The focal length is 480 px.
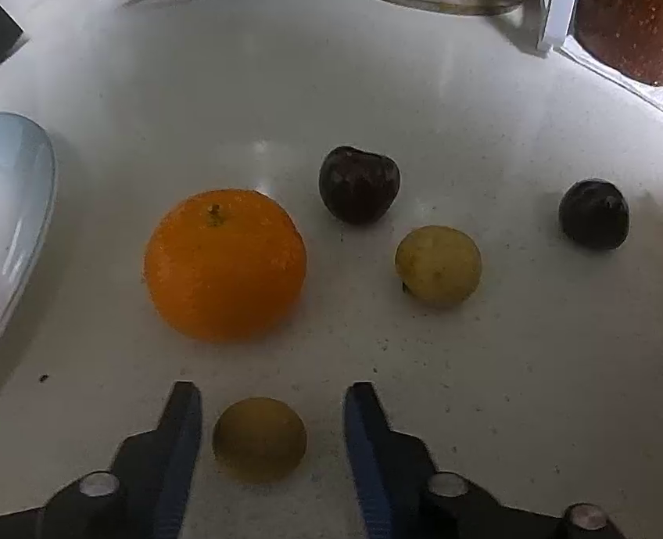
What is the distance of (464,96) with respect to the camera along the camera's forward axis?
23.1cm

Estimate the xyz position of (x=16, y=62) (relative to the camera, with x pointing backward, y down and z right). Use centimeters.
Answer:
(-27.2, -15.4, -22.5)

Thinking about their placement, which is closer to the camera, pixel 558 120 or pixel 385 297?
pixel 385 297

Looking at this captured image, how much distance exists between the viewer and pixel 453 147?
0.673ft

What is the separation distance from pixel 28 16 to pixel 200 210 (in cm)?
37.3

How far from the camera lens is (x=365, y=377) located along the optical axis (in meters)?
0.141

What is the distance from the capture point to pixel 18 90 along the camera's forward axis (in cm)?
24.6

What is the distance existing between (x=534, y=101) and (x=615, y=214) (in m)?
0.103

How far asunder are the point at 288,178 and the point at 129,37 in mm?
189

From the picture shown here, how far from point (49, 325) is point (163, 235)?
0.063m

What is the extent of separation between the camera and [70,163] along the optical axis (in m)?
0.200

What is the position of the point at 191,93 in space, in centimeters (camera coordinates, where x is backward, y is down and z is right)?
(-23.0, -9.2, -7.1)

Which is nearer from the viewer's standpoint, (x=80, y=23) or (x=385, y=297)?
(x=385, y=297)

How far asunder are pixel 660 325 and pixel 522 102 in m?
0.137

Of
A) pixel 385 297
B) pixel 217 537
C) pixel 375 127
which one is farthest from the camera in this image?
pixel 375 127

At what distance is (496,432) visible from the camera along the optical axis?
0.429 feet

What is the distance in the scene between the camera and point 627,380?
14.0 cm

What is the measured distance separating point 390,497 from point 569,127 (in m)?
0.215

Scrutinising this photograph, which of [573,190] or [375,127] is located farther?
[375,127]

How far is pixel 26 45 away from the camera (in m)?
0.289

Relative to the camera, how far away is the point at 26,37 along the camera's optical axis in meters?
0.300

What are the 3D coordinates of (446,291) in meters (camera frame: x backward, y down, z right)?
(-0.144, 0.007, 0.035)

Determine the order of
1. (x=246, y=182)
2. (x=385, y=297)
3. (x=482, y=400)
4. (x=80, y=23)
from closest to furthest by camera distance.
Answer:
(x=482, y=400)
(x=385, y=297)
(x=246, y=182)
(x=80, y=23)
